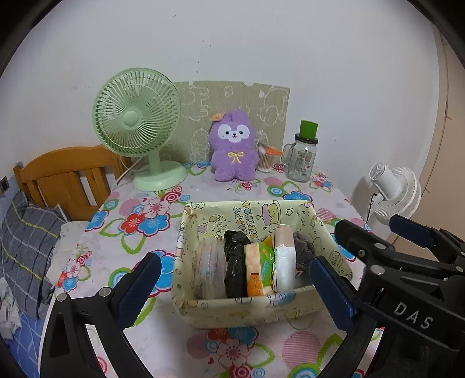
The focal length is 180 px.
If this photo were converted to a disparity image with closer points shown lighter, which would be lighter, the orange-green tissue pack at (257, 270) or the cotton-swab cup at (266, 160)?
The orange-green tissue pack.
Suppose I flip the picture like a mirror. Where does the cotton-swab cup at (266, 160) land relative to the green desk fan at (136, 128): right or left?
Left.
